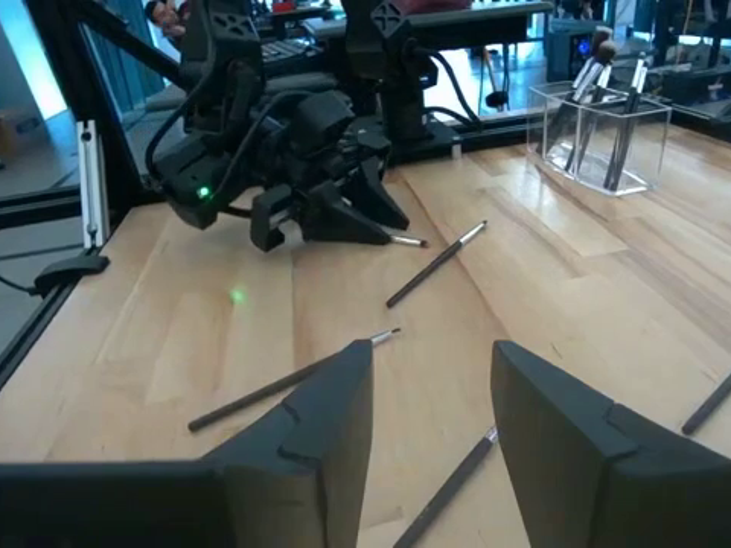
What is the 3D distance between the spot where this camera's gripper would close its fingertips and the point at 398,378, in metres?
0.193

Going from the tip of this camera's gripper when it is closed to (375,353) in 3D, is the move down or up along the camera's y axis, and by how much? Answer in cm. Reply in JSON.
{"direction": "down", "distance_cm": 3.3}

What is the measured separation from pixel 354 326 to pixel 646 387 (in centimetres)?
18.5

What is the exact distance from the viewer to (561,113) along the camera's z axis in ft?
1.765

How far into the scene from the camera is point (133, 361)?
1.134 ft

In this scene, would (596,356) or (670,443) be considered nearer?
(670,443)

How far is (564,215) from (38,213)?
23.80 inches

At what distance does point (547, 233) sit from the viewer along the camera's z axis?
0.429 m

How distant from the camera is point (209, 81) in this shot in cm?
43.0

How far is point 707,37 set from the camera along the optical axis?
12.528 ft

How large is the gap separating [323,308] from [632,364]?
211 millimetres

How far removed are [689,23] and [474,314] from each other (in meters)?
4.724

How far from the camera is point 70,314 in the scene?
0.414m

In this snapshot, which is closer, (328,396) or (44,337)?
(328,396)

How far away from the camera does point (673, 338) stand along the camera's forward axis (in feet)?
0.961

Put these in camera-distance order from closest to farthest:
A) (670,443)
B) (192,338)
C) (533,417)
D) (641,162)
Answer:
(670,443) → (533,417) → (192,338) → (641,162)

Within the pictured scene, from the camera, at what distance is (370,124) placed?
2.300 feet

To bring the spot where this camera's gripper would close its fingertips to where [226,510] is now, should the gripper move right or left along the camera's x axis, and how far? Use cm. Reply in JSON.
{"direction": "left", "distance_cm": 2.6}

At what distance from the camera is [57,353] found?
36.6 cm

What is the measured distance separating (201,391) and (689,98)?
4427 millimetres

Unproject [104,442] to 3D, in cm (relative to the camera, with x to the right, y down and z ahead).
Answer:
(-14.6, 9.5, 28.2)

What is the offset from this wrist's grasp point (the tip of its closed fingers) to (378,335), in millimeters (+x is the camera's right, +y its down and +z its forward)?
(-7, 22, 223)

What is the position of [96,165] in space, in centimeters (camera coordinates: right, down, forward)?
(-29.7, -12.1, 55.9)

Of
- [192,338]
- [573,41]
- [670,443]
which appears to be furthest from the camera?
[573,41]

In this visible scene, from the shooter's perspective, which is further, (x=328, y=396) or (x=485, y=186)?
(x=485, y=186)

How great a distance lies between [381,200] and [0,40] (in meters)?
5.066

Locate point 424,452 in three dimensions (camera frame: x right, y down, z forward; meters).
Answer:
(0.030, 0.090, 0.246)
